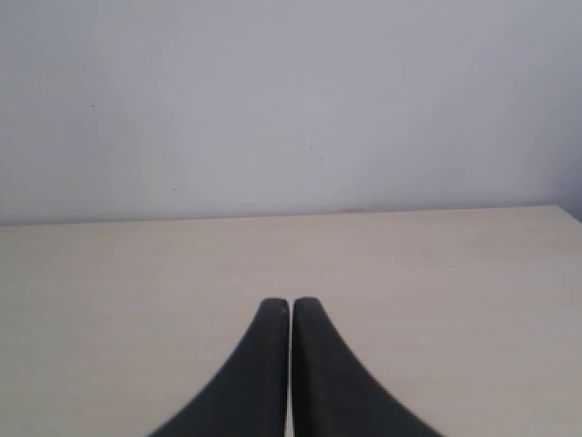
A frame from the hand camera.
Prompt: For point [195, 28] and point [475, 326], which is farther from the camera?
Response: Point [195, 28]

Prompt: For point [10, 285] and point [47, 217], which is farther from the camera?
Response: Point [47, 217]

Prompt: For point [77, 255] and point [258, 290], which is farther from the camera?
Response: Point [77, 255]

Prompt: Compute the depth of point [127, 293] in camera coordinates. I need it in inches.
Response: 21.1 in

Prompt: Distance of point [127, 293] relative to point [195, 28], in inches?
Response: 12.5 in

